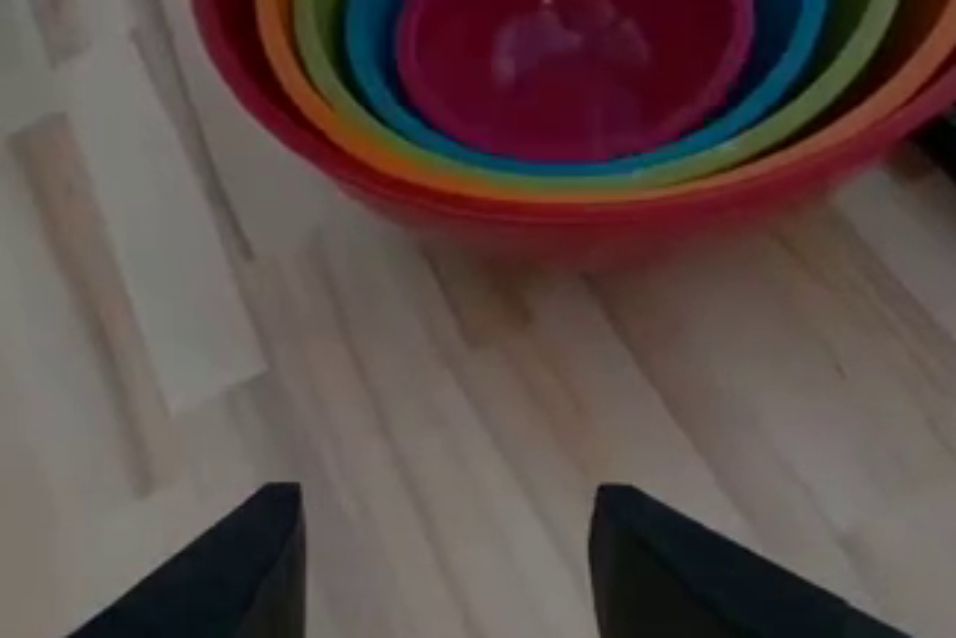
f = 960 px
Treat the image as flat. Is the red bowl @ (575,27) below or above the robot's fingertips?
Above.
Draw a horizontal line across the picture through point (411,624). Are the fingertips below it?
No.
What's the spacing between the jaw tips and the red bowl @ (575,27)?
0.290 meters.
